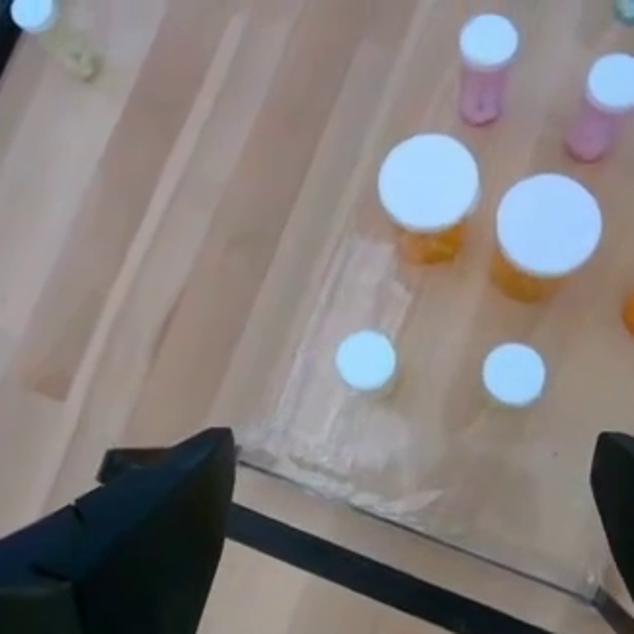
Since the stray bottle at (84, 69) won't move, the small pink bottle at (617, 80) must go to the left in the image to meet it.
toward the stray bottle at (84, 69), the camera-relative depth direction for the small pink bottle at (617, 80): farther
